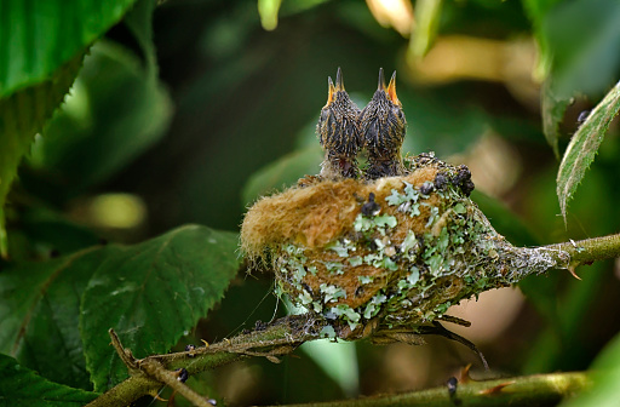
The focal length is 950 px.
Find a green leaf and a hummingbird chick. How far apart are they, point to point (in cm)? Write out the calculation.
Green leaf: pixel (153, 294), depth ≈ 20.9 cm
Hummingbird chick: pixel (339, 132), depth ≈ 22.6 cm
Gap across the image ≈ 5.5 cm
Depth gap = 22.6 − 20.9 = 1.7 cm
Distance = √(gap across the image² + depth gap²) = √(5.5² + 1.7²) = 5.8 cm
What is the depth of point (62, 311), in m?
0.22
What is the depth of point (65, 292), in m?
0.23
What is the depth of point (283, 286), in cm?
19.5
